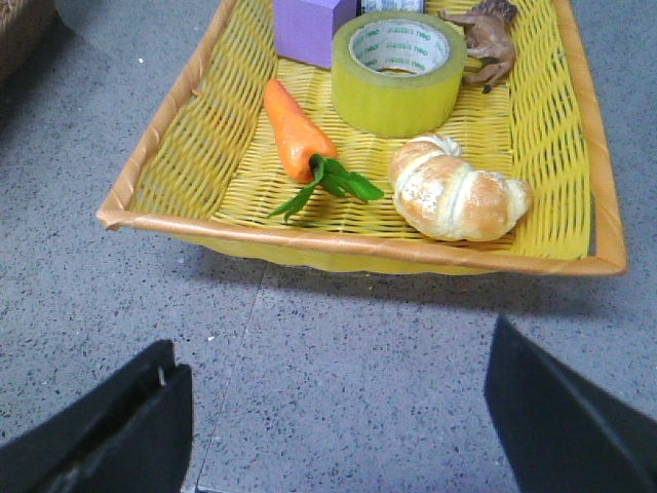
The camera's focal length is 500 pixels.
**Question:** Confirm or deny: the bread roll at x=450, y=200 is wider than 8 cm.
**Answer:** No

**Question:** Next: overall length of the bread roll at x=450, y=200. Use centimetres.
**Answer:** 8.9 cm

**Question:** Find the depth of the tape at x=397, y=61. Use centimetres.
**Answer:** 46.3 cm

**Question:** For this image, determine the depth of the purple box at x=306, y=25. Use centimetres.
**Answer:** 45.0 cm

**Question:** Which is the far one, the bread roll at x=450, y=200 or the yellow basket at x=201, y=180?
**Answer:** The yellow basket

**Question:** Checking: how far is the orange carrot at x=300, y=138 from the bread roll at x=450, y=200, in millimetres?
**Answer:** 116 mm

